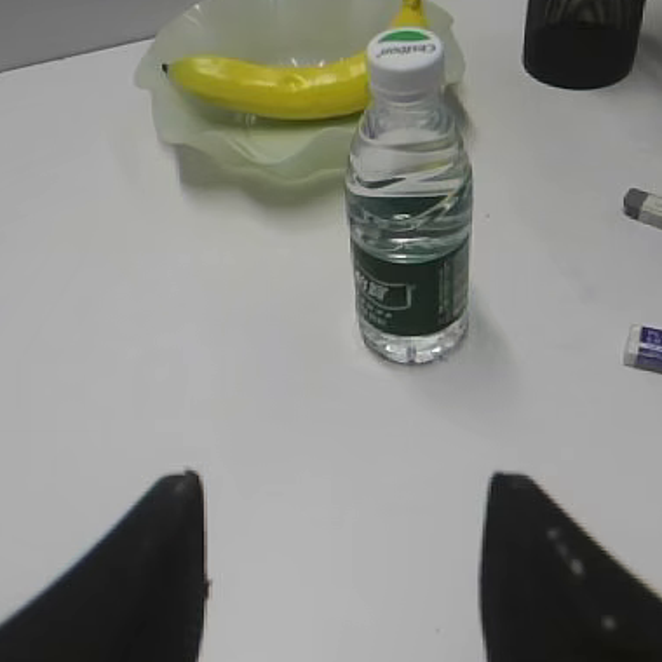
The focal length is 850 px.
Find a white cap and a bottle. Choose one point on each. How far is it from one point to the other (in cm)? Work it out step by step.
White cap: pixel (405, 56), depth ≈ 32.8 cm
Bottle: pixel (410, 189), depth ≈ 35.0 cm
Difference in the image plane ≈ 4.8 cm
Depth difference = 35.0 − 32.8 = 2.2 cm
Total distance = √(difference in the image plane² + depth difference²) = √(4.8² + 2.2²) = 5.3 cm
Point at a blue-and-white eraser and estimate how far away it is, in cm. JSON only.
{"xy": [654, 349], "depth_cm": 42.0}
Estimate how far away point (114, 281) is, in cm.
50.4
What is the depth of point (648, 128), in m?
0.556
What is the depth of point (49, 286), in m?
0.507
